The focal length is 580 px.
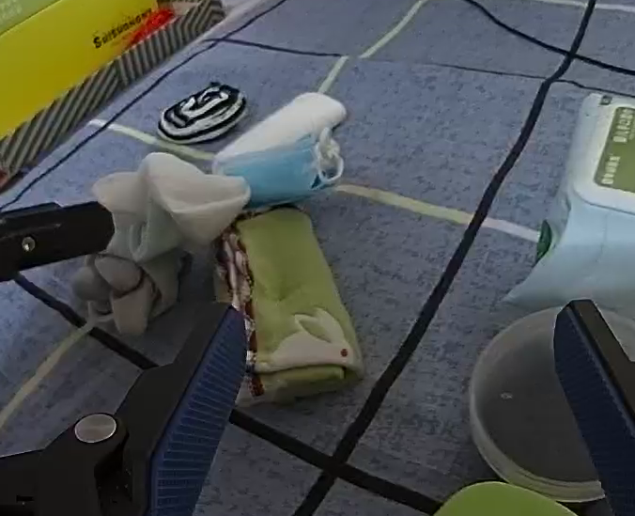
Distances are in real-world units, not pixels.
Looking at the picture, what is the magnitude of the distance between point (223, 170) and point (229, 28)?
1.027 ft

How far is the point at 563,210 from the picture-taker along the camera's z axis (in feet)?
0.748

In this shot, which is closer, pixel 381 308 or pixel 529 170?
pixel 381 308

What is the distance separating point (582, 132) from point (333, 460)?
0.629ft

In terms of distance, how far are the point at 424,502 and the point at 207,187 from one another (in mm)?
178

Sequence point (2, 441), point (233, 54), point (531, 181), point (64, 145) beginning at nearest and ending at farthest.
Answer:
point (2, 441)
point (531, 181)
point (64, 145)
point (233, 54)

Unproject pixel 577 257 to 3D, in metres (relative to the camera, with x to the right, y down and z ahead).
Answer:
(0.101, 0.002, 0.210)

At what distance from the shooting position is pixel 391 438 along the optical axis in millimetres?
235

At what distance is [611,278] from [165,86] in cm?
42.5

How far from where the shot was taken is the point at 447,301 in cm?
28.0

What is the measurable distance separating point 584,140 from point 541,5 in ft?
1.037

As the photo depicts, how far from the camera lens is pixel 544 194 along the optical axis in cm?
31.3

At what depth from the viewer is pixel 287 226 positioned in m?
0.304

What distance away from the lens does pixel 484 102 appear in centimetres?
39.0

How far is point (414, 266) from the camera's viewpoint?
30.1 cm

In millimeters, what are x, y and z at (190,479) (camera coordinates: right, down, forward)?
(-21, 36, 87)

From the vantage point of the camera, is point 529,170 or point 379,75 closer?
point 529,170

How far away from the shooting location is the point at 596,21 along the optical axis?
449 mm

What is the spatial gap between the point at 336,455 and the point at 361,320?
2.86 inches

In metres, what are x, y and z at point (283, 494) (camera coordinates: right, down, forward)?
(-0.016, 0.099, 0.227)

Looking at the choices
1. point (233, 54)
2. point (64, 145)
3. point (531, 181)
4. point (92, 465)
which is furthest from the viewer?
point (233, 54)

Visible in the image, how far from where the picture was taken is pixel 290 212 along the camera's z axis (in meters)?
0.315

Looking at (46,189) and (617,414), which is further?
(46,189)
